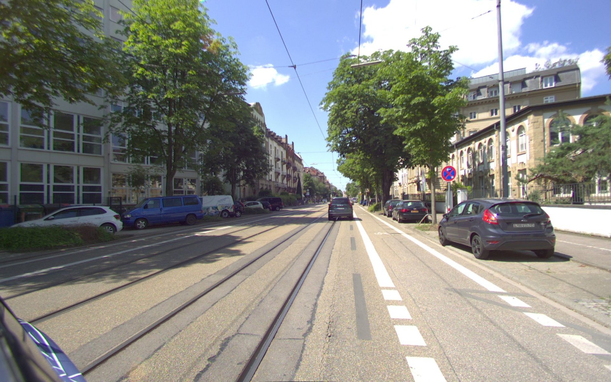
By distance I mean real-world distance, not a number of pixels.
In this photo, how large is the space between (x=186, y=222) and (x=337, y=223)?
31.6ft

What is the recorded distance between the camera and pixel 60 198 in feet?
73.7

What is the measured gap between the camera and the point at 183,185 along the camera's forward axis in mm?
37033

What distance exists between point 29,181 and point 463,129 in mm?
30400

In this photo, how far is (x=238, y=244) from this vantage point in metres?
10.8

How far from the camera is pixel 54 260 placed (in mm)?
8631

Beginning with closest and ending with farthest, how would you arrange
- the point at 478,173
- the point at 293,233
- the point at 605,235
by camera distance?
the point at 605,235, the point at 293,233, the point at 478,173

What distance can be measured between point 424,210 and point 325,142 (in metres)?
19.5

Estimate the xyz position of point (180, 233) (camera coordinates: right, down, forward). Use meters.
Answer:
(-6.12, 2.15, 16.10)

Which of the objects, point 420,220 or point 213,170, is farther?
point 213,170

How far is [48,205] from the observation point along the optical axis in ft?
58.3

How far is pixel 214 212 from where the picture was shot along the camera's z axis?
2573 centimetres

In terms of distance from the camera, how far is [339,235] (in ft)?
43.8

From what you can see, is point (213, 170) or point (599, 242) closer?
point (599, 242)

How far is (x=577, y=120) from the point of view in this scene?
74.1 ft

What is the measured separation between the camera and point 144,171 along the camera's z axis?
3140cm

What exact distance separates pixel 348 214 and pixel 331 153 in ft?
64.3

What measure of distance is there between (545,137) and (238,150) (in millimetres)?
28384

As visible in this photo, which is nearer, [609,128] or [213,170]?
[609,128]

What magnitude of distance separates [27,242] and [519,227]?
14.2m

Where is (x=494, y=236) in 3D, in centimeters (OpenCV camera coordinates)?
(444, 103, 727)

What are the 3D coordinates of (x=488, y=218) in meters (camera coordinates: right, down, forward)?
(4.45, 0.66, 7.55)

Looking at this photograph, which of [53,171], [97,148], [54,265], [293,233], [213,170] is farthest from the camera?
[213,170]
